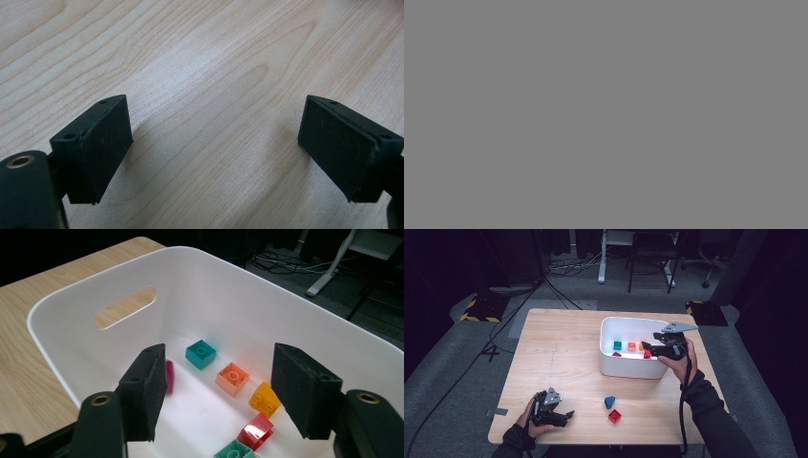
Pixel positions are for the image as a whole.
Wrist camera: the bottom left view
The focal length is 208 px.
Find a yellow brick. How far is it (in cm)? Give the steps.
Location: (264, 399)
Endpoints: (255, 391), (275, 408)
Size in the image = sqrt((275 - 255)^2 + (408 - 391)^2) = 26 px
True size ≈ 2.9 cm
Depth = focal length * true size / size in the image = 208 * 2.9 / 26 = 23.2 cm
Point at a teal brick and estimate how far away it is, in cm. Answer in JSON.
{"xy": [200, 354], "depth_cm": 28.8}
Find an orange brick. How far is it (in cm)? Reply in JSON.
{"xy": [233, 378], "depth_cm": 26.7}
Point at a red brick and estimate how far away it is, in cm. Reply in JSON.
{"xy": [256, 430], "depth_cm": 21.6}
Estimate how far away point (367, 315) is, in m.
1.449
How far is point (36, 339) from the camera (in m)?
0.139
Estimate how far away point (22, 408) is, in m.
0.256
